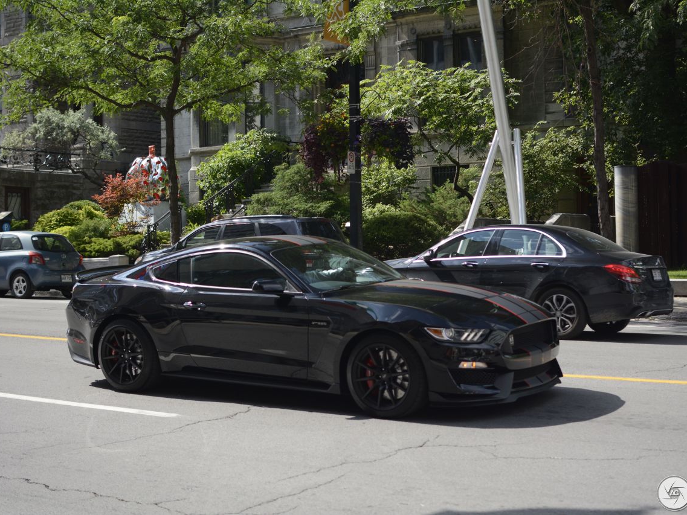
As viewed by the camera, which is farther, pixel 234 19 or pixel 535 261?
pixel 234 19

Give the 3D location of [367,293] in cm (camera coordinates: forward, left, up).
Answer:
(733, -20, -31)

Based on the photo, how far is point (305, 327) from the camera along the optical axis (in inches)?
286

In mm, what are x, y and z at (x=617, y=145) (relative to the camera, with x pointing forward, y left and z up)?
(23906, -7729, 3157)

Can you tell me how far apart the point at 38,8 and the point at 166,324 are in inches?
631

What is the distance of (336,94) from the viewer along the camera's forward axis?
29.3 m

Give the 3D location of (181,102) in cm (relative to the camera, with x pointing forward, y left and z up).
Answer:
(2337, 443, 425)

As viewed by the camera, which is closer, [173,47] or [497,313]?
[497,313]

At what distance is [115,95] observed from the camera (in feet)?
75.3

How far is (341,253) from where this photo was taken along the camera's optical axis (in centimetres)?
825

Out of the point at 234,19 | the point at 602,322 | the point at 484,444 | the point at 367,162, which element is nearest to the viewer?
the point at 484,444

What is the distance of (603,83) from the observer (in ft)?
78.7

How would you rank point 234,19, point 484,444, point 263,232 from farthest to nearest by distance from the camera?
point 234,19 > point 263,232 > point 484,444

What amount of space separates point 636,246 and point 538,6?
32.6 ft

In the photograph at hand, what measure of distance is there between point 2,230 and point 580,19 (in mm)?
20649

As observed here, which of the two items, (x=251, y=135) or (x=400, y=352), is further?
(x=251, y=135)

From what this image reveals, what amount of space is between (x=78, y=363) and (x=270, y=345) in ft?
10.6

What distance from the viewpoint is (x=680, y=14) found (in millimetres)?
17233

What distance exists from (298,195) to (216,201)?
5.23 metres

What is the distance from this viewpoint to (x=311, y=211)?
962 inches

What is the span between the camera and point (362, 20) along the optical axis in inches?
697

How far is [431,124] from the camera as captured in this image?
23396 mm

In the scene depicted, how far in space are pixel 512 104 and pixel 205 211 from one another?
10.8 m
